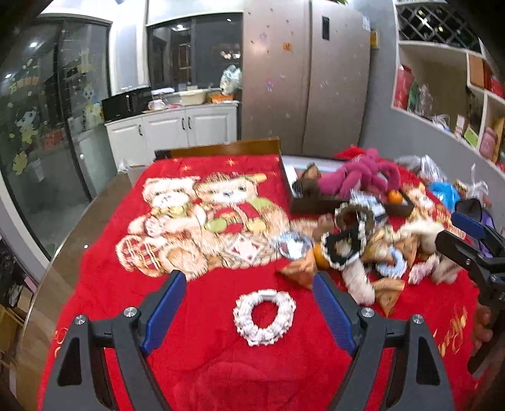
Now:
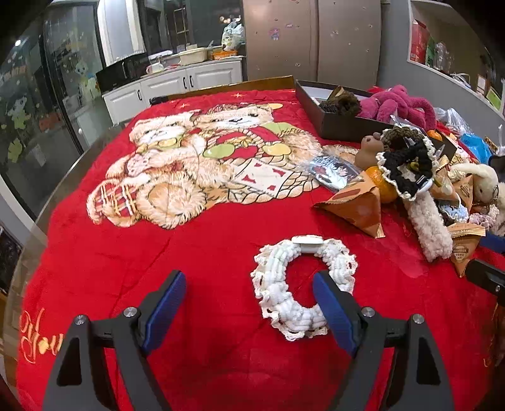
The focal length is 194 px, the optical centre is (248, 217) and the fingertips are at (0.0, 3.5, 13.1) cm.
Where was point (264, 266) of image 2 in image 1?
[239, 306]
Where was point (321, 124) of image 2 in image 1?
[291, 204]
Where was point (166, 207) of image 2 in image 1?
[181, 266]
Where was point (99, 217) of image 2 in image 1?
[131, 267]
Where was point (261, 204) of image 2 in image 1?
[243, 269]
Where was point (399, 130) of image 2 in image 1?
[352, 207]
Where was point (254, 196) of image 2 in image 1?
[238, 264]
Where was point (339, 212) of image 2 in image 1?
[290, 276]
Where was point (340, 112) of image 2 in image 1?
[305, 196]
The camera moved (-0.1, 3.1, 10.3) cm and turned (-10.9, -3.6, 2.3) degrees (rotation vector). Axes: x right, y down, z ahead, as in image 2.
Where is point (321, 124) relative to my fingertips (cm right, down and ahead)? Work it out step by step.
Match in image 1: (291, 204)
Lens distortion: too large to triangulate
Estimated depth ≈ 21.7 cm
Right of the camera ≈ 9.5 cm
Down from the camera ≈ -12.1 cm
Offset = (right, down, depth) − fingertips = (9.5, -12.1, 21.7) − (0.0, 3.5, 13.1) = (9.5, -15.6, 8.6) cm
Between the fingers? no
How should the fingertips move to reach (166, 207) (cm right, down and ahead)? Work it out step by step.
Match in image 1: (181, 266)
Lens distortion: small
With the camera's turn undone = (181, 266) rotated by (10.9, 3.6, -2.3) degrees = (197, 230)
Disparity in x = 197 − 166 = 31 px
Pixels from centre = 197 − 248 = -51 px
Depth = (focal length × move right − pixels from centre × move ahead) ÷ disparity = (194 × (-0.1) − (-51) × 10.3) ÷ 31 = (-19.4 − (-525.3)) ÷ 31 = 505.9 ÷ 31 = 16.3 cm
Right of the camera ≈ -7.4 cm
Down from the camera ≈ -1.0 cm
Offset = (right, down, depth) − fingertips = (-7.4, -1.0, 16.3) − (0.0, 3.5, 13.1) = (-7.4, -4.5, 3.2) cm
Between the fingers? no
